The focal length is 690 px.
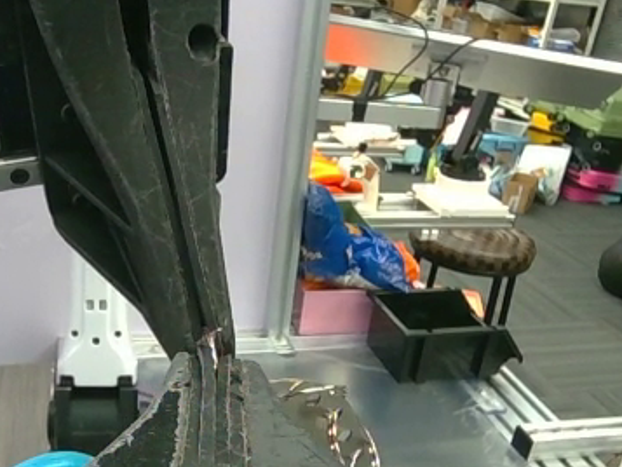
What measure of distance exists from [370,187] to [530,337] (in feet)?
5.413

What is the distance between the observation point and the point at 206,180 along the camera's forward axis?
0.169m

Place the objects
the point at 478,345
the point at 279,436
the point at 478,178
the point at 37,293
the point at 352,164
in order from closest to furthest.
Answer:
the point at 279,436 < the point at 37,293 < the point at 478,345 < the point at 352,164 < the point at 478,178

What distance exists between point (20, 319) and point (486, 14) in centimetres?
530.5

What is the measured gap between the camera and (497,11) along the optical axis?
5.419m

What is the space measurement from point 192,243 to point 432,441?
666 mm

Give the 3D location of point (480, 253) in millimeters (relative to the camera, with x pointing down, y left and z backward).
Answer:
(53, -409, -1733)

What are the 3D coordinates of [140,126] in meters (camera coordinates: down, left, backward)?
(-0.026, 0.041, -0.163)

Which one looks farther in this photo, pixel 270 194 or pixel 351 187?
pixel 351 187

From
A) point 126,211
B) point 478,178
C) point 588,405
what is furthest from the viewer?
point 588,405

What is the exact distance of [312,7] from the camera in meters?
0.794

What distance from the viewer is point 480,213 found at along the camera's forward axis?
146.9 centimetres

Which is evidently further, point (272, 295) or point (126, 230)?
point (272, 295)

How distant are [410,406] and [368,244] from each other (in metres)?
0.230

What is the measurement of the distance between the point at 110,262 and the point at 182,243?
0.120 ft

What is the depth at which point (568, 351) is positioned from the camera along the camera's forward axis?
272.9cm

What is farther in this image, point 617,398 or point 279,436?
point 617,398

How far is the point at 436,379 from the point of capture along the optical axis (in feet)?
2.899

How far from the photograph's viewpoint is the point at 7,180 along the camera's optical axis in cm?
20.4

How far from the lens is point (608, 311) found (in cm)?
314.3

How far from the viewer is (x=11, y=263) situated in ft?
2.576

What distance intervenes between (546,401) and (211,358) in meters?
2.407

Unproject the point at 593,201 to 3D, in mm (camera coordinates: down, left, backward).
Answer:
(-201, -1854, -4783)
